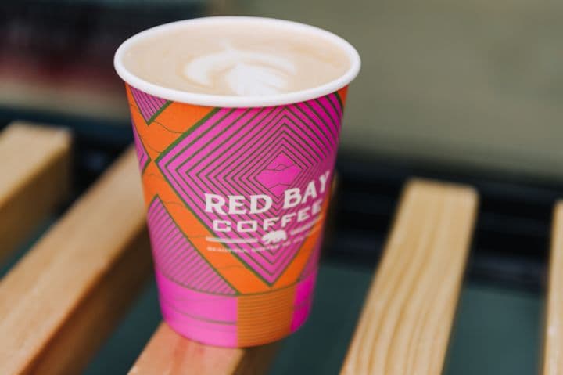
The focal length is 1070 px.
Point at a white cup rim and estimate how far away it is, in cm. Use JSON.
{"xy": [238, 99], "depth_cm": 34.8}
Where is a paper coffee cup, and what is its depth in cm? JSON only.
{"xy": [236, 198], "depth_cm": 37.0}
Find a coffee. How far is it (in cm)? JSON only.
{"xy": [235, 59], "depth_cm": 39.6}
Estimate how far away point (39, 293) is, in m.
0.43
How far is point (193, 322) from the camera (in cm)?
40.7
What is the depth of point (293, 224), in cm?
38.5
